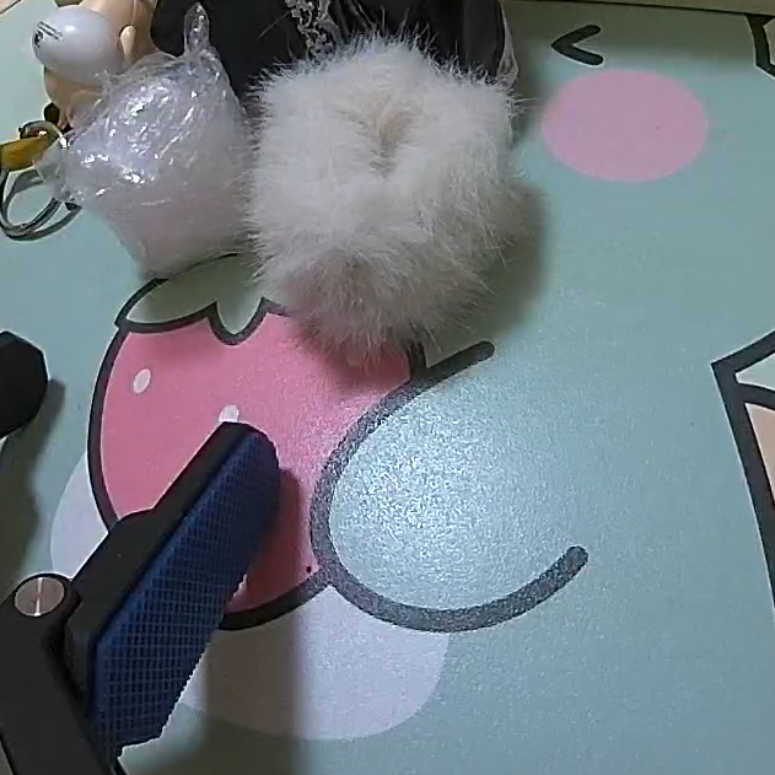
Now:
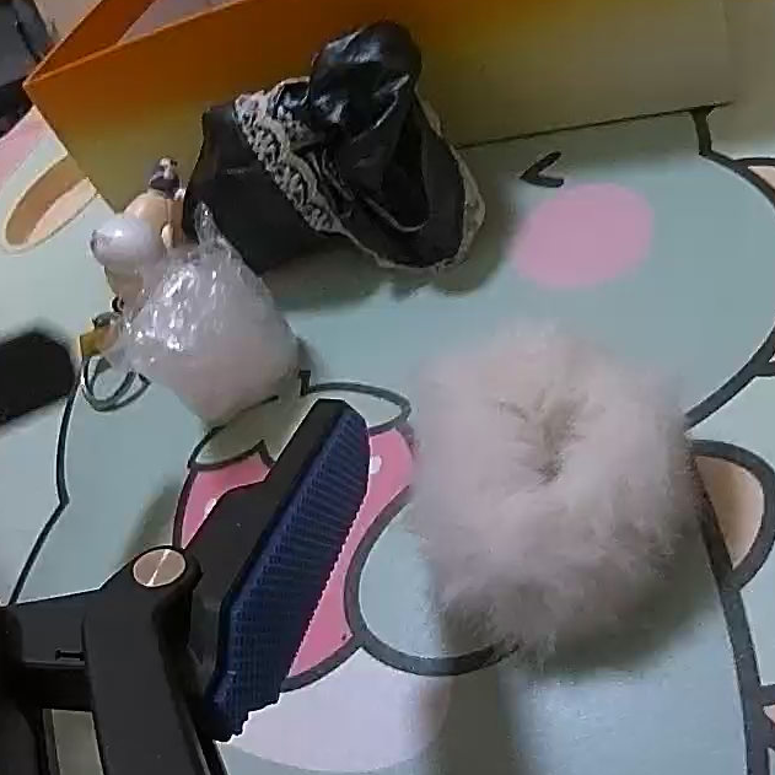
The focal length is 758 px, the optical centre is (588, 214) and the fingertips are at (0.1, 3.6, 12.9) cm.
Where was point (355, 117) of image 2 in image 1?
out of view
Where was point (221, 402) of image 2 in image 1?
[172, 251]
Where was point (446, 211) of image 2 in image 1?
[479, 64]
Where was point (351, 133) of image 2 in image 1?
out of view
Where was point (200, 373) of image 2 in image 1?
[155, 214]
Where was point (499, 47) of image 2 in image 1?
out of view
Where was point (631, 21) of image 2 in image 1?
out of view
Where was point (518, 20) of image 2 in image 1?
out of view
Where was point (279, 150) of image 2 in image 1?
out of view
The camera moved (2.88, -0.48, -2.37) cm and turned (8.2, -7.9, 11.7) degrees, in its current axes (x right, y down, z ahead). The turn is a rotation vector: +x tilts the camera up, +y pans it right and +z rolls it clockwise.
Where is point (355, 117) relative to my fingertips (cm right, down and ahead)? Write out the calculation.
Same point in image 1: out of view, so can't triangulate
Depth by eye ≈ 16.9 cm
Right of the camera ≈ -5.4 cm
Down from the camera ≈ -2.3 cm
Offset = (right, down, depth) − fingertips = (-5.4, -2.3, 16.9) − (0.1, 3.6, 12.9) = (-5.5, -5.9, 4.0) cm
Is that point where the fingertips would close? no
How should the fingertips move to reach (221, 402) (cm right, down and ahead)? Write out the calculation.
Same point in image 1: (172, 251)
Lens distortion: large, but it mostly cancels out here
Without the rotation = (172, 251) rotated by (-8.2, 7.9, -11.7) degrees = (316, 426)
Parallax in x = 316 − 221 = 95 px
Pixels from centre = 316 − 588 = -272 px
Depth = (focal length × move right − pixels from centre × move ahead) ÷ parallax = (758 × 2.88 − (-272) × (-2.37)) ÷ 95 = (2183.04 − 644.64) ÷ 95 = 1538.4 ÷ 95 = 16.2 cm
Right of the camera ≈ -8.8 cm
Down from the camera ≈ 4.5 cm
Offset = (right, down, depth) − fingertips = (-8.8, 4.5, 16.2) − (0.1, 3.6, 12.9) = (-8.9, 0.9, 3.3) cm
Is that point where the fingertips would close? no
